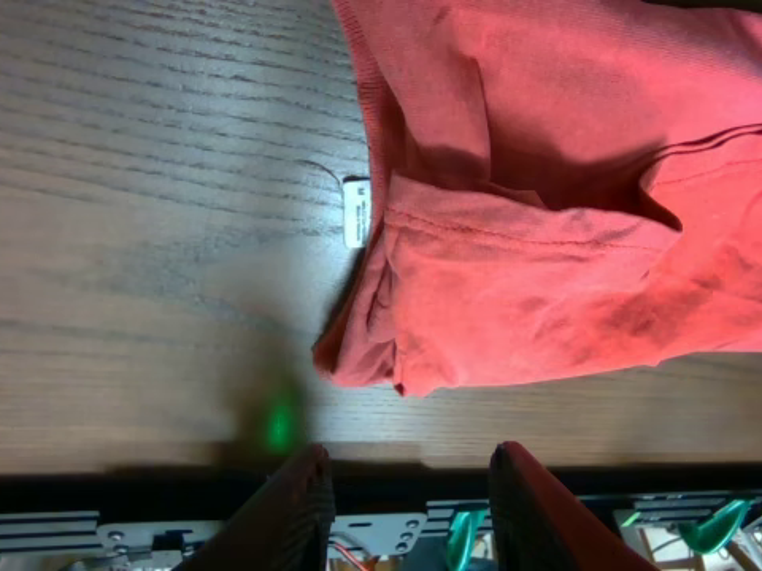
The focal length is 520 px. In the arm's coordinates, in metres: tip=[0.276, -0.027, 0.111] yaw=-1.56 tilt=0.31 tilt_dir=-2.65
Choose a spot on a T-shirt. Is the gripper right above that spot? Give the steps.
T-shirt: pixel (642, 157)
Where the gripper would land: (361, 153)
Error right in the picture ≈ 0.101 m
Error up in the picture ≈ 0.000 m
Picture right, in the arm's axes = (cos(yaw), sin(yaw)) = (cos(-1.56), sin(-1.56)) = (0.011, -1.000)
Picture up, in the arm's axes = (-sin(yaw), cos(yaw)) = (1.000, 0.011)
Move = error right × picture right + error up × picture up = 0.101 × (0.011, -1.000) + 0.000 × (1.000, 0.011) = (0.001, -0.101) m
Target = tip + move = (0.276, -0.027) + (0.001, -0.101) = (0.277, -0.128) m
Distance to move = √(0.001² + (-0.101)²) = 0.101 m
Lined up (within 0.02 m)? 0.101 ≥ 0.02, so no
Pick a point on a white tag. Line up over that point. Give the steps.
White tag: pixel (356, 189)
Where the gripper would land: (361, 153)
Error right in the picture ≈ -0.002 m
Error up in the picture ≈ -0.015 m
Picture right, in the arm's axes = (cos(yaw), sin(yaw)) = (cos(-1.56), sin(-1.56)) = (0.011, -1.000)
Picture up, in the arm's axes = (-sin(yaw), cos(yaw)) = (1.000, 0.011)
Move = error right × picture right + error up × picture up = -0.002 × (0.011, -1.000) + (-0.015) × (1.000, 0.011) = (-0.015, 0.002) m
Target = tip + move = (0.276, -0.027) + (-0.015, 0.002) = (0.261, -0.025) m
Distance to move = √((-0.015)² + 0.002²) = 0.015 m
Lined up before moving (within 0.02 m)? 0.015 < 0.02, so yes
